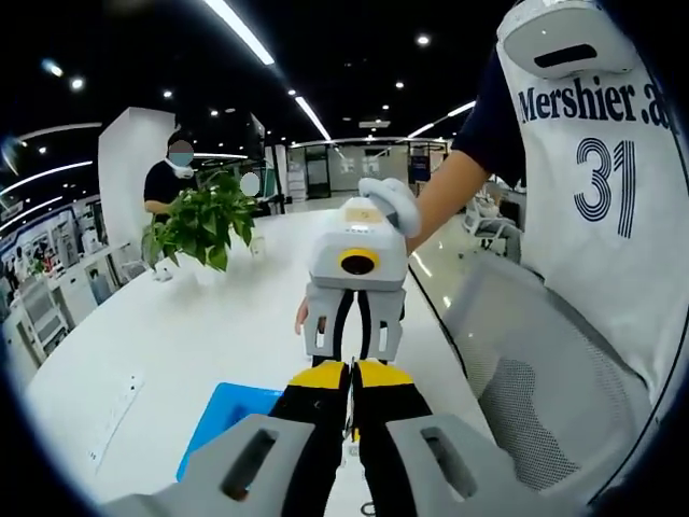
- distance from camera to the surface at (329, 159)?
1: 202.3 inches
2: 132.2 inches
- 1
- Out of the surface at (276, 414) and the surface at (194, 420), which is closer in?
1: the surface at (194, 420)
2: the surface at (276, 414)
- 2
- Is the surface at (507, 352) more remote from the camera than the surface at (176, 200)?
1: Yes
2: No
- 2
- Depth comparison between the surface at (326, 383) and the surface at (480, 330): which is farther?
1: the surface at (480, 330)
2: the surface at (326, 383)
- 1
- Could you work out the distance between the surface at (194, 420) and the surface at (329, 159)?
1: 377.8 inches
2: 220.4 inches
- 2
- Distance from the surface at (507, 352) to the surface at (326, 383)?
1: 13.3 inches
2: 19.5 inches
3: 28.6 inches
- 1
